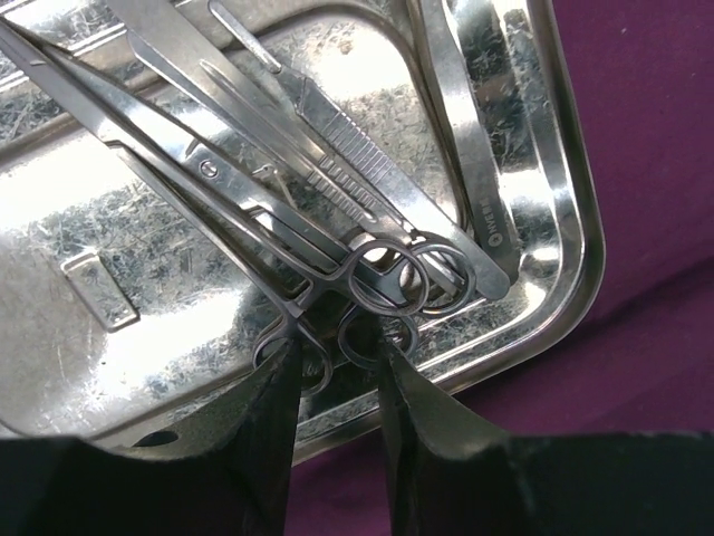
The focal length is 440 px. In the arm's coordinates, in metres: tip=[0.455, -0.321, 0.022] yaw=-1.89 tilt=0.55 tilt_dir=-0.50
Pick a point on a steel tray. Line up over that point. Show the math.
Steel tray: at (129, 323)
Spot straight below the gripper: (340, 343)
Gap right in the picture: about -0.067 m
Gap up in the picture: about 0.009 m
Picture right, in the arm's axes = (cos(yaw), sin(yaw)) = (cos(-1.89), sin(-1.89)) = (-0.314, -0.949)
Picture up, in the arm's axes = (-sin(yaw), cos(yaw)) = (0.949, -0.314)
Move = gap right * picture right + gap up * picture up = -0.067 * (-0.314, -0.949) + 0.009 * (0.949, -0.314) = (0.030, 0.061) m
Target = tip + move = (0.455, -0.321) + (0.030, 0.061) = (0.485, -0.260) m
Length of the move = sqrt(0.030^2 + 0.061^2) = 0.068 m
Lined up before moving (within 0.02 m)? 0.068 >= 0.02, so no
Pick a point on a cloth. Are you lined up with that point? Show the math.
Cloth: at (633, 369)
Spot straight below the gripper: (340, 343)
Gap right in the picture: about 0.110 m
Gap up in the picture: about -0.014 m
Picture right, in the arm's axes = (cos(yaw), sin(yaw)) = (cos(-1.89), sin(-1.89)) = (-0.314, -0.949)
Picture up, in the arm's axes = (-sin(yaw), cos(yaw)) = (0.949, -0.314)
Move = gap right * picture right + gap up * picture up = 0.110 * (-0.314, -0.949) + (-0.014) * (0.949, -0.314) = (-0.048, -0.100) m
Target = tip + move = (0.455, -0.321) + (-0.048, -0.100) = (0.407, -0.421) m
Length of the move = sqrt((-0.048)^2 + (-0.100)^2) = 0.111 m
Lined up (within 0.02 m)? 0.111 >= 0.02, so no
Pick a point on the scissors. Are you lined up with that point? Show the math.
Scissors: at (109, 112)
Spot straight below the gripper: (340, 343)
Gap right in the picture: about -0.063 m
Gap up in the picture: about 0.073 m
Picture right, in the arm's axes = (cos(yaw), sin(yaw)) = (cos(-1.89), sin(-1.89)) = (-0.314, -0.949)
Picture up, in the arm's axes = (-sin(yaw), cos(yaw)) = (0.949, -0.314)
Move = gap right * picture right + gap up * picture up = -0.063 * (-0.314, -0.949) + 0.073 * (0.949, -0.314) = (0.089, 0.037) m
Target = tip + move = (0.455, -0.321) + (0.089, 0.037) = (0.544, -0.284) m
Length of the move = sqrt(0.089^2 + 0.037^2) = 0.096 m
Lined up (within 0.02 m)? 0.096 >= 0.02, so no
